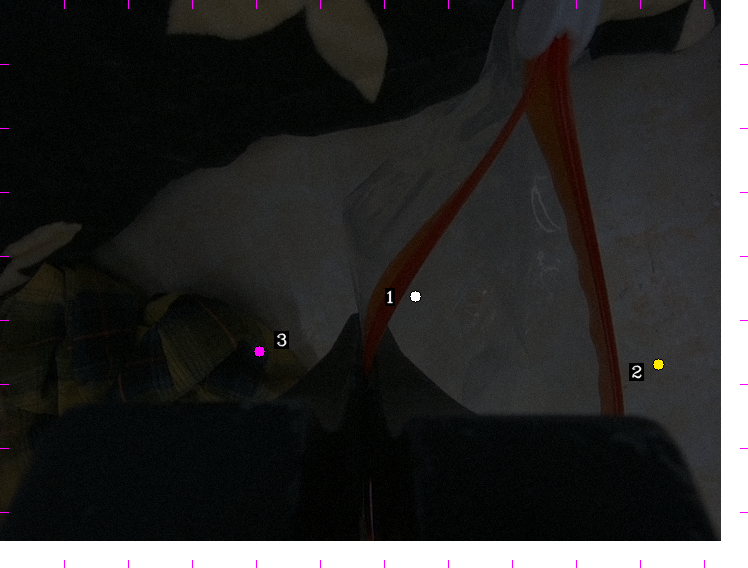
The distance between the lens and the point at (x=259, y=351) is 348 mm.
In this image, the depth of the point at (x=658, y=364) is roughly 327 mm.
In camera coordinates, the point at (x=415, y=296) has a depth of 351 mm.
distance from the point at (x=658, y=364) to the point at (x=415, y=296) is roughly 189 mm
